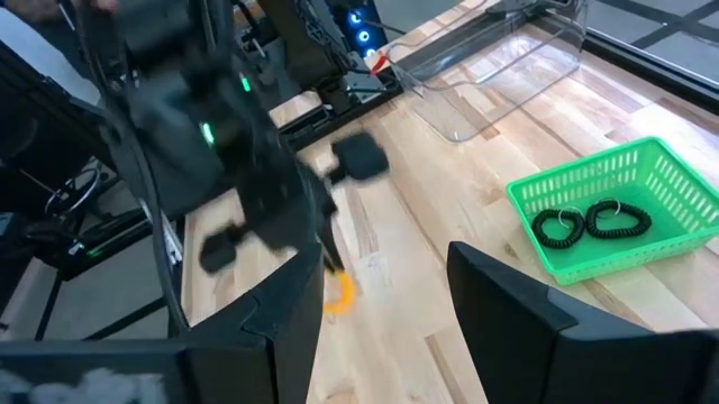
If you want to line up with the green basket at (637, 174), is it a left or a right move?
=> right
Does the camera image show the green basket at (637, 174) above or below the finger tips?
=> above
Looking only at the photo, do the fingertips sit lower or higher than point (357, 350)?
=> higher
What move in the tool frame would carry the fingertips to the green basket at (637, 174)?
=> 287 mm to the right, then 54 mm down, then 276 mm forward
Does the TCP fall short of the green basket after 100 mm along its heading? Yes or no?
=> yes
